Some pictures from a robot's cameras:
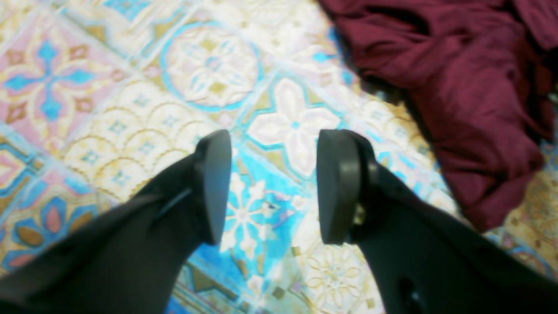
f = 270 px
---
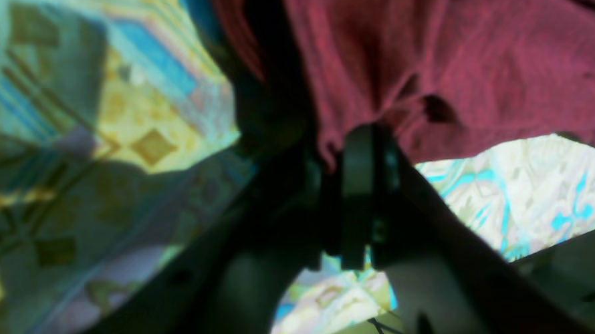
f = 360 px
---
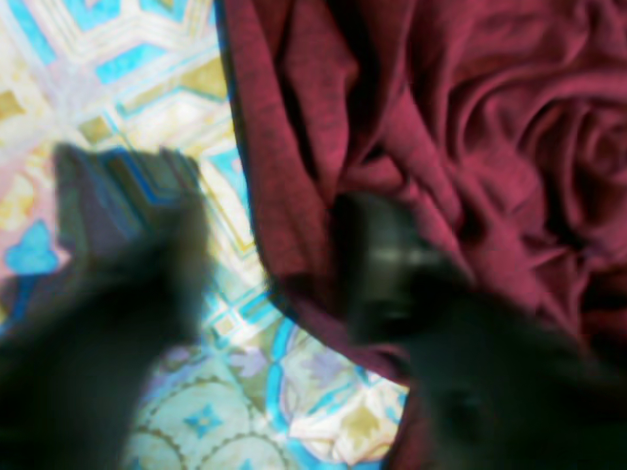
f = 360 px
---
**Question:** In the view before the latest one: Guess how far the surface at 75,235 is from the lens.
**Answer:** Roughly 9.4 cm from the viewpoint.

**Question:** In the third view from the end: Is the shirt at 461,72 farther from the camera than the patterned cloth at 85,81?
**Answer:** Yes.

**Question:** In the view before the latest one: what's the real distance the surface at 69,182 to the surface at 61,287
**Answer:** About 2.8 cm, straight-line.

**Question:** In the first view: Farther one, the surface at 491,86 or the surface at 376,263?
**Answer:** The surface at 491,86 is further away.

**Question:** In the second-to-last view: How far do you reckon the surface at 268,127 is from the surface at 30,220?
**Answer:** Around 5.7 cm.

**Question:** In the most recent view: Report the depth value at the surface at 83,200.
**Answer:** That's 9.8 cm.

